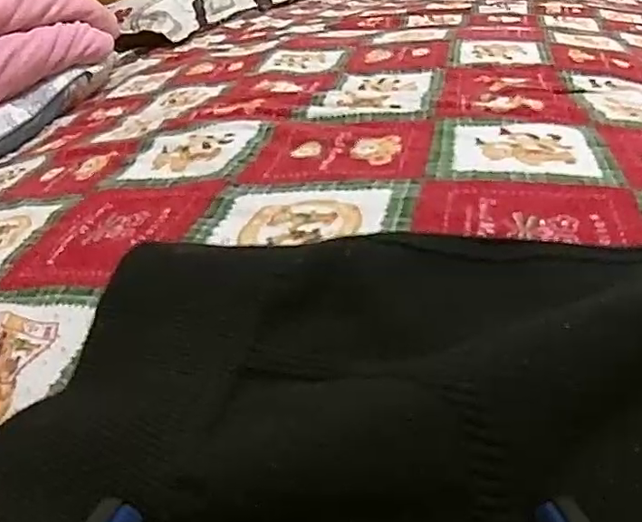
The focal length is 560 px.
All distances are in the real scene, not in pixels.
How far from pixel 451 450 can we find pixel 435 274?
0.061 metres

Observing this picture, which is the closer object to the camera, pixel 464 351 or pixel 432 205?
pixel 464 351

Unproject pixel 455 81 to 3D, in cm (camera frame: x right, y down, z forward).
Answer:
(10.6, -14.8, 42.3)

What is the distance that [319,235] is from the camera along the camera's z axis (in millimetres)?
224

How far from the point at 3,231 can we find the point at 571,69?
454 mm

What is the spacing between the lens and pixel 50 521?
10.4 centimetres

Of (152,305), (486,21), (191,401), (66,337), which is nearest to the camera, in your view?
(191,401)

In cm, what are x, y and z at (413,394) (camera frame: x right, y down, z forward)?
(1.9, 2.8, 11.2)

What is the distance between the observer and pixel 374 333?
13.9cm

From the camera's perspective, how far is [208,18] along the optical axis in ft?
3.327

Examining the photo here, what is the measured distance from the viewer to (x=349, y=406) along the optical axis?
11.3 centimetres

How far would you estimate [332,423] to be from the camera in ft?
0.360

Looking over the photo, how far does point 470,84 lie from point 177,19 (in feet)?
2.202

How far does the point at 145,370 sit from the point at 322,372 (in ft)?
0.154

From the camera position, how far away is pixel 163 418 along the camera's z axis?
0.122 meters

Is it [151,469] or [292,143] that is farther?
[292,143]

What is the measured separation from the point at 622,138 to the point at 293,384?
10.37 inches

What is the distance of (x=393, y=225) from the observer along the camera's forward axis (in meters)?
0.221

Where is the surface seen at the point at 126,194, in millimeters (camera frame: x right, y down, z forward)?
(-110, -40, 300)

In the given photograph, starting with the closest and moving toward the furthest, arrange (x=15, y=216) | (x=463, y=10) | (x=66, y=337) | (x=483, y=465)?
(x=483, y=465) → (x=66, y=337) → (x=15, y=216) → (x=463, y=10)

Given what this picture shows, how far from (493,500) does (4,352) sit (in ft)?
0.614

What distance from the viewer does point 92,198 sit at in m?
0.306

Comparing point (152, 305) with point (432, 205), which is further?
point (432, 205)
